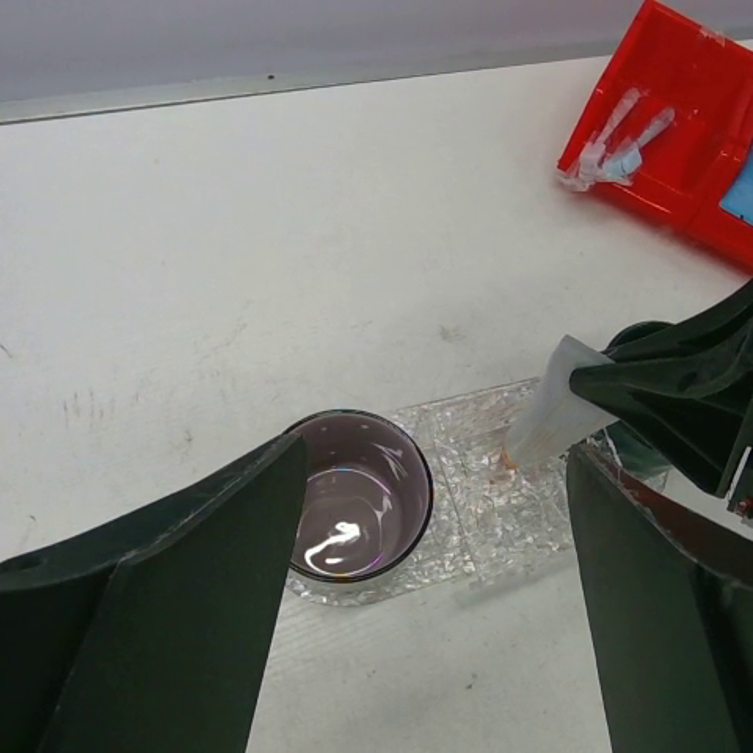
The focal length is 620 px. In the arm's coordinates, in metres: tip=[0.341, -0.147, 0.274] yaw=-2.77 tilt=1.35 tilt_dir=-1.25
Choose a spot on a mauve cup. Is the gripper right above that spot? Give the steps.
Mauve cup: pixel (369, 498)
Going straight down, the gripper lands at: (379, 569)
Error right in the picture ≈ -0.003 m
Error up in the picture ≈ 0.056 m
Picture right, in the arm's axes = (cos(yaw), sin(yaw)) = (cos(-2.77), sin(-2.77)) = (-0.932, -0.363)
Picture up, in the arm's axes = (-sin(yaw), cos(yaw)) = (0.363, -0.932)
Move = error right × picture right + error up × picture up = -0.003 × (-0.932, -0.363) + 0.056 × (0.363, -0.932) = (0.023, -0.051) m
Target = tip + move = (0.341, -0.147) + (0.023, -0.051) = (0.364, -0.198) m
Distance to move = √(0.023² + (-0.051)²) = 0.056 m
Lined up (within 0.02 m)? 0.056 ≥ 0.02, so no
